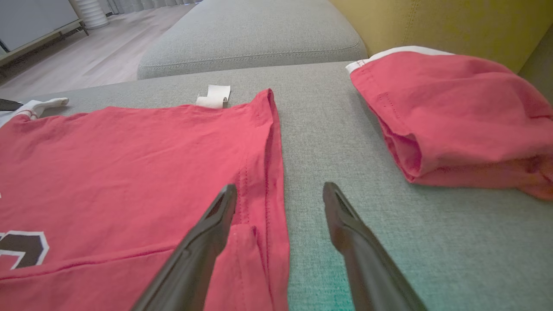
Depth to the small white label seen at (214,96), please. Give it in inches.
9 inches
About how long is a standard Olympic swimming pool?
A standard Olympic swimming pool is 50 metres long.
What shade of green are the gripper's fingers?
They aren't green; they're dark grey or black.
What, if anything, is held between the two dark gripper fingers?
Nothing is clearly held between the fingers, which are open.
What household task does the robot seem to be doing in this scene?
It seems to be folding laundry on a sofa or similar padded surface.
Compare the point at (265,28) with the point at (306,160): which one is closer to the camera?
the point at (306,160)
